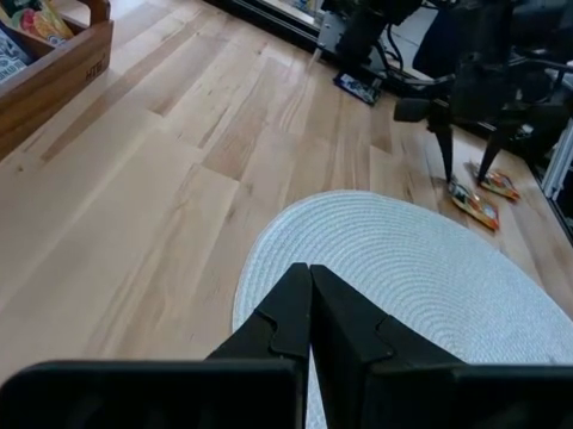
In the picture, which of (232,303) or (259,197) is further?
(259,197)

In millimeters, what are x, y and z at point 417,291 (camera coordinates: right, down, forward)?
(114, 67, 338)

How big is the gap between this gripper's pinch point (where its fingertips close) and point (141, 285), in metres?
0.167

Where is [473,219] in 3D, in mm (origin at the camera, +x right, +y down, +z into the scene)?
(225, 7, 469)

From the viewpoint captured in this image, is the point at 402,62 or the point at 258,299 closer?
the point at 258,299

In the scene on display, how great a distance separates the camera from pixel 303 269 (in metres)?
0.101

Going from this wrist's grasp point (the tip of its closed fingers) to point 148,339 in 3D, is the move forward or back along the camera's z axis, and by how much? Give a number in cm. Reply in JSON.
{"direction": "forward", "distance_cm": 11.0}

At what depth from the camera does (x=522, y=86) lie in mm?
430

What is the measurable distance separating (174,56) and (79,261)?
11.90 inches

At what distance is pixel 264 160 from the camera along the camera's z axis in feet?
1.253

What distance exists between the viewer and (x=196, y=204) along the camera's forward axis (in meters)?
0.306

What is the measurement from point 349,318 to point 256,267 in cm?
21.6

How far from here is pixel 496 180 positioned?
571 mm

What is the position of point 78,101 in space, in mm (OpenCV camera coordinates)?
(-181, -98, 332)

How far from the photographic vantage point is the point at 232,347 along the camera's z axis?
0.062m

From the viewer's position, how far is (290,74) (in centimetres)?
54.2

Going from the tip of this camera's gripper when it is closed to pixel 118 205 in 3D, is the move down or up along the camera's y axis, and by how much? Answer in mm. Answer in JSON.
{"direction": "up", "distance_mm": 26}

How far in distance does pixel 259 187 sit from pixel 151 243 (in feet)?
0.391

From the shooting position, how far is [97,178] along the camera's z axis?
28.4 centimetres

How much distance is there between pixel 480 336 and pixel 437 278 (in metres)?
0.060

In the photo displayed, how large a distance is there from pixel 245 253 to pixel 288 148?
0.161m

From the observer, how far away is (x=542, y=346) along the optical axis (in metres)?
0.357

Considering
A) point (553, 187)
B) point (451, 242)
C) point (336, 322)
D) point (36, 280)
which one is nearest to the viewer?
point (336, 322)

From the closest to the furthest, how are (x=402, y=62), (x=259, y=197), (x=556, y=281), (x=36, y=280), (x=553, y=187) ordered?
(x=36, y=280) < (x=259, y=197) < (x=556, y=281) < (x=553, y=187) < (x=402, y=62)

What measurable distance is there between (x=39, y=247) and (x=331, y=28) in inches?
22.16

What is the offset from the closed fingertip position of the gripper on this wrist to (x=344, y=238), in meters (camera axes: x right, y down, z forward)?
(0.043, 0.002, 0.237)
